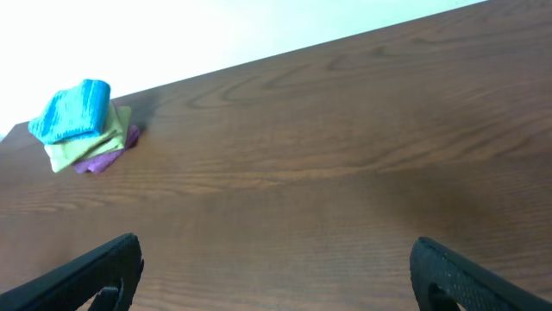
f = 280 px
In this image, the depth of the point at (265, 70) is roughly 25 inches.
Looking at the point at (458, 259) and the point at (524, 94), the camera sits closer to the point at (458, 259).
The distance between the lens and the point at (211, 196) is 19 inches.
The range from the camera to the point at (207, 155) is 21 inches.
Along the camera's viewing axis, the point at (34, 214) is 24 inches out.
From the lens, the point at (46, 41) is about 28 inches away.
